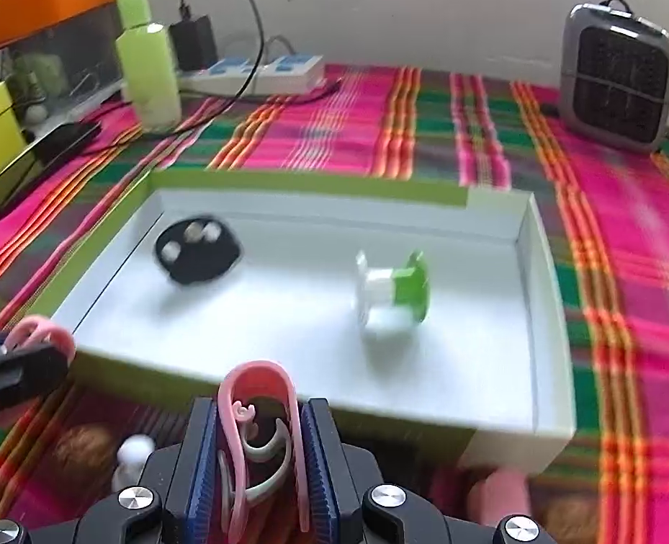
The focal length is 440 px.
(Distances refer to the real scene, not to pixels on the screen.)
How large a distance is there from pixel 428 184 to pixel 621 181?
0.213 metres

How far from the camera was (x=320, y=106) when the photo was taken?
0.424 meters

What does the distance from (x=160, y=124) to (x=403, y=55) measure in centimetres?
36.1

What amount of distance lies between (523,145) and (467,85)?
15.4cm

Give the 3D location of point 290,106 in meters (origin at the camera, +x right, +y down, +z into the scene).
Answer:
(-0.039, -0.166, 0.424)

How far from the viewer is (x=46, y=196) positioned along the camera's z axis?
0.328 m

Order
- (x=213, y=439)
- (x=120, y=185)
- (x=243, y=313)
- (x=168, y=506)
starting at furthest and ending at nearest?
(x=120, y=185) > (x=243, y=313) > (x=213, y=439) > (x=168, y=506)

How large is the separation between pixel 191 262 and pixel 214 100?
0.302 meters

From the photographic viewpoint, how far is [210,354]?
20.2cm

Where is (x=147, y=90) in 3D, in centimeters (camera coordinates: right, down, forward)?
(-17.4, -18.1, 38.0)

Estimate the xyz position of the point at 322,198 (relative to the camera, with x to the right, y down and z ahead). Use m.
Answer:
(-0.006, -0.043, 0.261)

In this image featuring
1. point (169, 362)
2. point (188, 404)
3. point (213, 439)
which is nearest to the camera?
point (213, 439)

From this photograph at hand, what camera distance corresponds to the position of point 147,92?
38.2cm

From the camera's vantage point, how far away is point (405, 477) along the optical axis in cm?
13.7

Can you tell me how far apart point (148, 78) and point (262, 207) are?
22.2cm

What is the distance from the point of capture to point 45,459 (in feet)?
0.515

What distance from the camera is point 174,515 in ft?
0.222

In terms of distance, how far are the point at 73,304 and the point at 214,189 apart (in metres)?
0.114

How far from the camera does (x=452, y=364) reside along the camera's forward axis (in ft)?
0.638

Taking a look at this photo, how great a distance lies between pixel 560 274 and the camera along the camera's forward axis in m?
0.237

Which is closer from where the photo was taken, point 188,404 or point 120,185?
point 188,404

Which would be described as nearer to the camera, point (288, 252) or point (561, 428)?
point (561, 428)

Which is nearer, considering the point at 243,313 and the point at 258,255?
the point at 243,313
